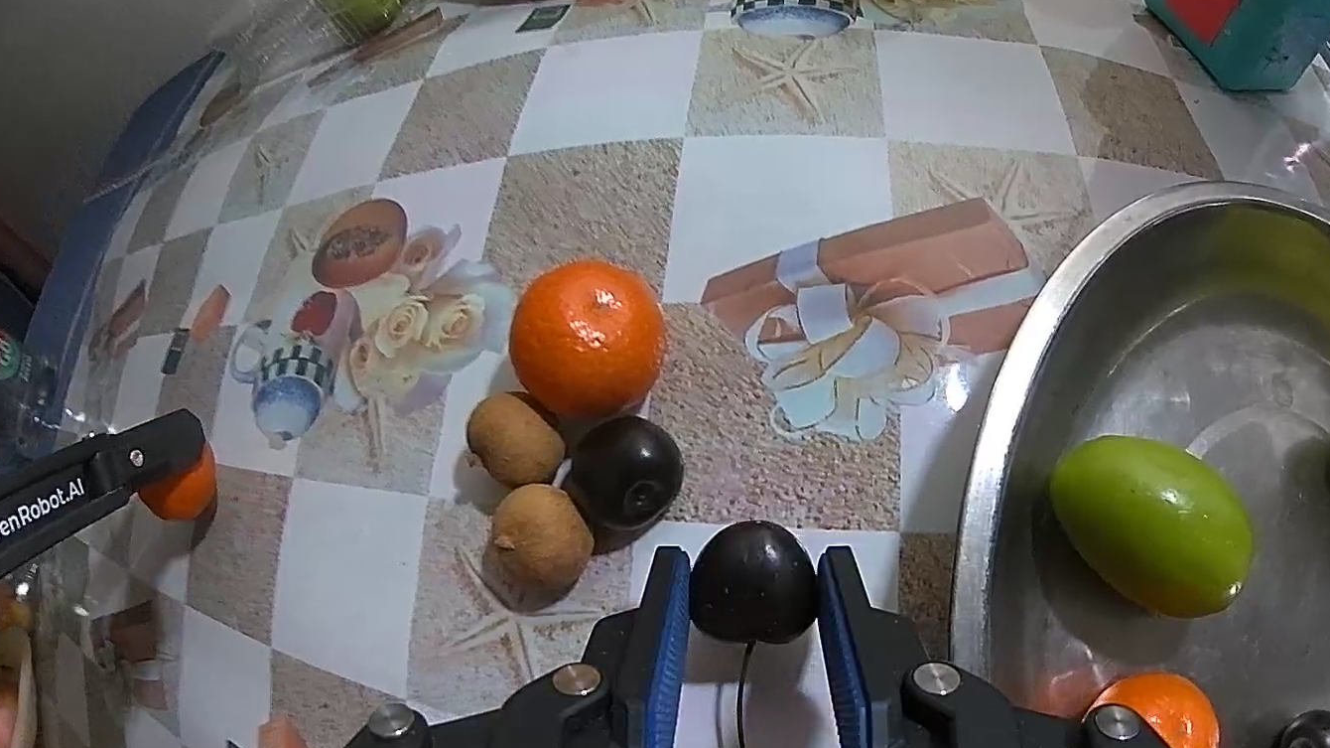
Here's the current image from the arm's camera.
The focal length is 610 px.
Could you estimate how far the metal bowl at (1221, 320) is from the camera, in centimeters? 15 centimeters.
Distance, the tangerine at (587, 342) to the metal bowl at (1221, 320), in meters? 0.19 meters.
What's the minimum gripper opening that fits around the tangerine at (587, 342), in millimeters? 39 millimeters.
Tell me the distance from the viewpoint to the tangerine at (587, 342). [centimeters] 14 centimeters.
